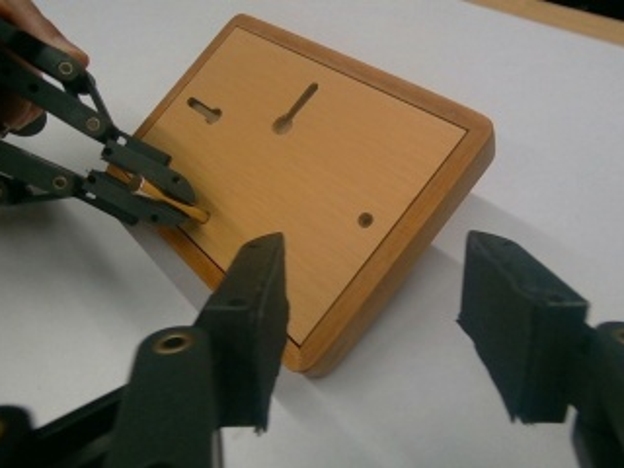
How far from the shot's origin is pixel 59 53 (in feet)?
0.550

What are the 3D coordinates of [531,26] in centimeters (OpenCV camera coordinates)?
(18.8, -17.8, 35.0)

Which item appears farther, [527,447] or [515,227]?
[515,227]

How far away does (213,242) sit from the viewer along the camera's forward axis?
187 mm

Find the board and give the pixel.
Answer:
[336, 176]

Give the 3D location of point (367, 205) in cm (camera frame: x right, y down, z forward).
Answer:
(2.2, -1.1, 16.2)

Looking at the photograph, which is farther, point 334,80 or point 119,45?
point 119,45

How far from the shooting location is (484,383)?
0.163 meters

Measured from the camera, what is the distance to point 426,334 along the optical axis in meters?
0.178

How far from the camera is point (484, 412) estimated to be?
156 millimetres

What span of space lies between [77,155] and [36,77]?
0.398 ft

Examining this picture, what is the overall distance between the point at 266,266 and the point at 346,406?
0.329 feet

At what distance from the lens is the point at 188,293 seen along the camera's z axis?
20.3 centimetres

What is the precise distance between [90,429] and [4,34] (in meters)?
0.161

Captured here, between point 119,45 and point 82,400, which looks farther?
point 119,45

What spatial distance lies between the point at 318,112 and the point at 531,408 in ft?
0.476

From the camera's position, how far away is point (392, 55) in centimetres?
33.3

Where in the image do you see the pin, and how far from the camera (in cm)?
[190,207], 18.5 cm

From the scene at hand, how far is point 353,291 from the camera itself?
15.4cm
